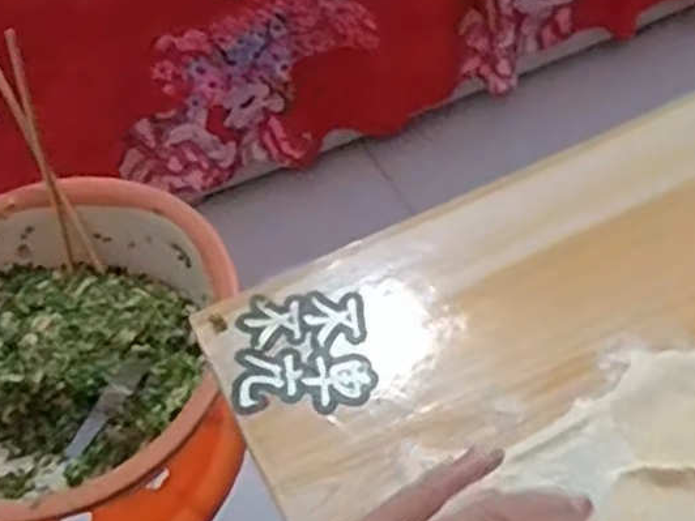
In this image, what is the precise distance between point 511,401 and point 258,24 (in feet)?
2.35

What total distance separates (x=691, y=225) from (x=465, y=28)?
2.538ft

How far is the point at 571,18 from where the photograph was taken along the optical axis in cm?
129.0

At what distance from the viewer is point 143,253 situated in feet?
2.50

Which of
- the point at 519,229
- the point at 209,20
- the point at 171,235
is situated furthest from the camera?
the point at 209,20

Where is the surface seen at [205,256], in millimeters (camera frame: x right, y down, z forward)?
(-119, -3, 736)

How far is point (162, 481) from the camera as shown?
68.7cm

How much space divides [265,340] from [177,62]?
63.4 centimetres

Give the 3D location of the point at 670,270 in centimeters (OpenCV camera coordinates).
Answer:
(17.9, 0.5, 50.7)

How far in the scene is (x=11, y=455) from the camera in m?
0.71

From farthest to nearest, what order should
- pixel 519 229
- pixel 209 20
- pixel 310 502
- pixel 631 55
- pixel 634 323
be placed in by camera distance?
1. pixel 631 55
2. pixel 209 20
3. pixel 519 229
4. pixel 634 323
5. pixel 310 502

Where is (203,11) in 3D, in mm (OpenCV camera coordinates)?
(-168, -290, 1011)

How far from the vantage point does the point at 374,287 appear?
1.685 feet

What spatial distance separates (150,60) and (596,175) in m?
0.63

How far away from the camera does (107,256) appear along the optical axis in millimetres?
771

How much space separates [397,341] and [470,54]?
86.1cm

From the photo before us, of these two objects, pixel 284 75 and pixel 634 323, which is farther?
pixel 284 75

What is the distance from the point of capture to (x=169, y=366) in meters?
0.70

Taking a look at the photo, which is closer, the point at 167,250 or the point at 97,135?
the point at 167,250

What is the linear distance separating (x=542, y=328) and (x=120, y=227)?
1.361 feet

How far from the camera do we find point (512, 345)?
0.48m

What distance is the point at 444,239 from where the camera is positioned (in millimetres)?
533

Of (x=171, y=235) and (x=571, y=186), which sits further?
(x=171, y=235)
